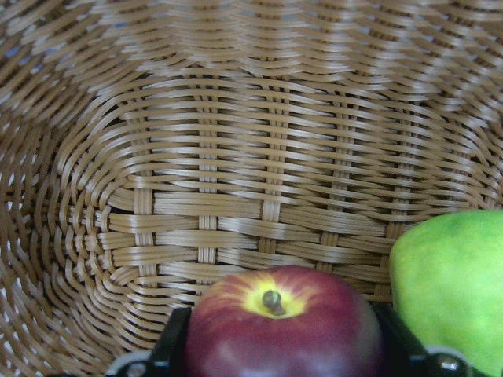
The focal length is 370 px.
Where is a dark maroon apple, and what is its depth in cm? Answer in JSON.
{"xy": [288, 321], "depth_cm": 12.8}
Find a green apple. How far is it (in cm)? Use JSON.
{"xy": [446, 263], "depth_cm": 15.1}
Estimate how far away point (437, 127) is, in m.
0.191
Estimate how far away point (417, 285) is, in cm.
15.6
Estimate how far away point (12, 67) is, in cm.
13.2
